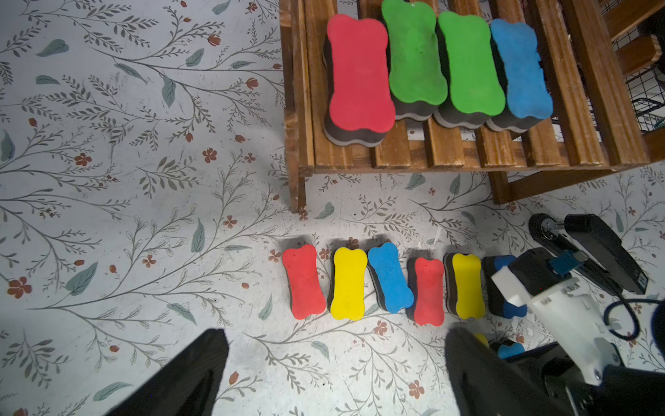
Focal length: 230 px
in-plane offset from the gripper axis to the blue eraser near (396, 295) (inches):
right by 2.8, down by 4.4
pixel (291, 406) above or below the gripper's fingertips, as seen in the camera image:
below
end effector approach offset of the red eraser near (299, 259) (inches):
5.5
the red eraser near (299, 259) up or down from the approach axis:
down
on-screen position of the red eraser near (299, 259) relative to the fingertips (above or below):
above
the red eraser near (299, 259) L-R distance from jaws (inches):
left by 1.4
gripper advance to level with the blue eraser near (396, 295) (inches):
5.1
